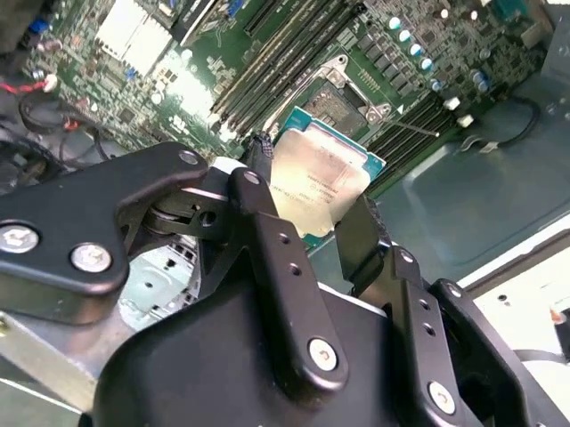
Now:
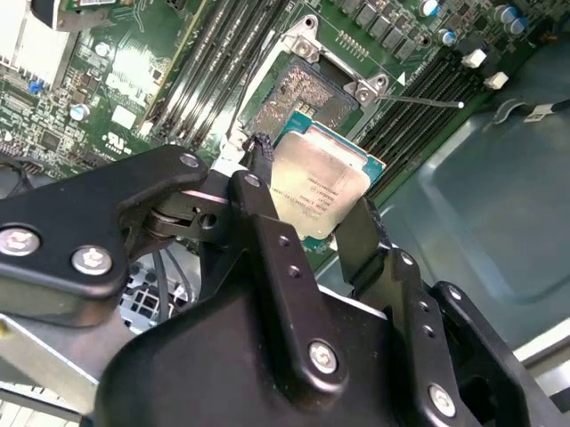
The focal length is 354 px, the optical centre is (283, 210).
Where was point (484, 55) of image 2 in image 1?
[459, 102]
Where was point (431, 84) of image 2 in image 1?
[420, 116]
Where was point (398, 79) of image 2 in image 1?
[398, 109]
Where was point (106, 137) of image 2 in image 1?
[172, 118]
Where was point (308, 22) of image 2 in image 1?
[341, 59]
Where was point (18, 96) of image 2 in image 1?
[111, 78]
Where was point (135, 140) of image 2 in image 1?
[195, 125]
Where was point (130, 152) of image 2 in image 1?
[187, 133]
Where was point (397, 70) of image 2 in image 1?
[398, 103]
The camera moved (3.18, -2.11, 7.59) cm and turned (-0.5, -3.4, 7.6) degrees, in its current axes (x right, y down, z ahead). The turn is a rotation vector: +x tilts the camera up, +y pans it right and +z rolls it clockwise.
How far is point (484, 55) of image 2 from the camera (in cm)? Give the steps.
Same point in image 1: (459, 102)
Lens distortion: small
Without the rotation = (459, 102) rotated by (0.5, 3.4, -7.6) degrees = (470, 71)
Shift in y = 71 - 55 = 16 px
Pixels from centre = 71 - 210 = -139 px
Depth = (focal length * move down - pixels from centre * move ahead) / shift = (354 * (-2.11) - (-139) * 7.59) / 16 = (-746.94 - (-1055.01)) / 16 = 308.07 / 16 = 19.3 cm
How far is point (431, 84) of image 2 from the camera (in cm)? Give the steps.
Same point in image 1: (420, 116)
Lens distortion: small
Without the rotation = (420, 116) rotated by (0.5, 3.4, -7.6) degrees = (431, 91)
Shift in y = 91 - 84 = 7 px, too small to triangulate
Depth ~ 21.9 cm
